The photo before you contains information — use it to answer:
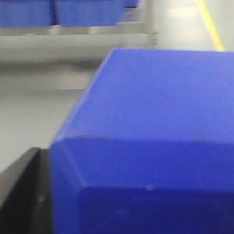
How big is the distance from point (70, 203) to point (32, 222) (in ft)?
0.084

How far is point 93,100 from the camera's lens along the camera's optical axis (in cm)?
9.5

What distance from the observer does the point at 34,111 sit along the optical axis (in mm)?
2303

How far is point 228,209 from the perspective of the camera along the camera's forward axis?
0.234 feet

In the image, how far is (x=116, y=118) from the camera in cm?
8.7

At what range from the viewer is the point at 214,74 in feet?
0.354

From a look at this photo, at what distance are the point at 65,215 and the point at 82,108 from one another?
0.022 m

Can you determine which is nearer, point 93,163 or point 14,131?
point 93,163

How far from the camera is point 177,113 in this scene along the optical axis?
89 mm

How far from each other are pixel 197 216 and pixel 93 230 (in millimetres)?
18

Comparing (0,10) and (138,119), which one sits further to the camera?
(0,10)

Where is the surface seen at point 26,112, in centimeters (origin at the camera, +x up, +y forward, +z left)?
(2.4, 228.2, 46.1)

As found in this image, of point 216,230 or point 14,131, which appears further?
point 14,131

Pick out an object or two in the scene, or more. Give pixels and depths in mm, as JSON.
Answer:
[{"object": "squatter blue block", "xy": [177, 108], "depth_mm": 91}]

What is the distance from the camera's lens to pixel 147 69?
0.372 feet

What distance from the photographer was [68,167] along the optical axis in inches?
3.02

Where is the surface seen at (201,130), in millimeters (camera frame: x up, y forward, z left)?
(-3, 81, -16)
